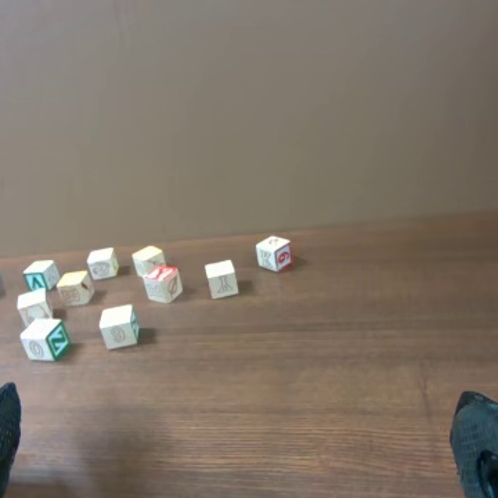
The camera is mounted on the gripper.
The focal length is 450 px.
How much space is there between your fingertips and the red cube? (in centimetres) 40.5
